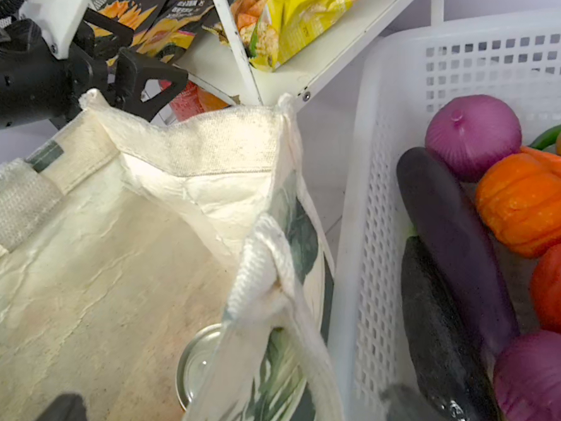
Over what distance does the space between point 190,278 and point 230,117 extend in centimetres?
16.4

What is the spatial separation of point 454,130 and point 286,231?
0.868ft

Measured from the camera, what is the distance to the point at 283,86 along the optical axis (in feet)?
1.020

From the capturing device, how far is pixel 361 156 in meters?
0.338

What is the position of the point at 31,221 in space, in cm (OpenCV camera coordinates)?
(-13.4, 0.6, 21.4)

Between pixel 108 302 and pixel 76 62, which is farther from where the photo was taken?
pixel 108 302

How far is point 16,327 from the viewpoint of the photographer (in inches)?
9.11

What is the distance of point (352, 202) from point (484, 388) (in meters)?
0.135

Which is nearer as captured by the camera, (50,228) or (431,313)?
(50,228)

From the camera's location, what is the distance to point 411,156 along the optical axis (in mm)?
377

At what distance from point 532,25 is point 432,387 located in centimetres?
28.1

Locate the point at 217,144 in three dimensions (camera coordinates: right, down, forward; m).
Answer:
(-0.029, -0.028, 0.187)

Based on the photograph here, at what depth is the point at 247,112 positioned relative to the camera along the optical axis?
6.90 inches

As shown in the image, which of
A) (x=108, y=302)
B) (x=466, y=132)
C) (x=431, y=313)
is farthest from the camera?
(x=466, y=132)

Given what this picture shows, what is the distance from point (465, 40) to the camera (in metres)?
0.385

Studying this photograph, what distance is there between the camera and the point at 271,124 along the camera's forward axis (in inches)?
6.86

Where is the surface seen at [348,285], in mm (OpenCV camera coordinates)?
(42, 44, 286)

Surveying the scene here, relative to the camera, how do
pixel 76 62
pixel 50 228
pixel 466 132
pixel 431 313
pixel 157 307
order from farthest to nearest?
pixel 466 132 → pixel 431 313 → pixel 157 307 → pixel 76 62 → pixel 50 228

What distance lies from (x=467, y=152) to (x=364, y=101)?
0.305 ft

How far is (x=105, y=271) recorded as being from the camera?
26.0 centimetres

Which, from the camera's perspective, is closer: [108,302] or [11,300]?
[11,300]

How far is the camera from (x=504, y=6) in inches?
18.70

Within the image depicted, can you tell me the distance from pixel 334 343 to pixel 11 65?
0.806 ft
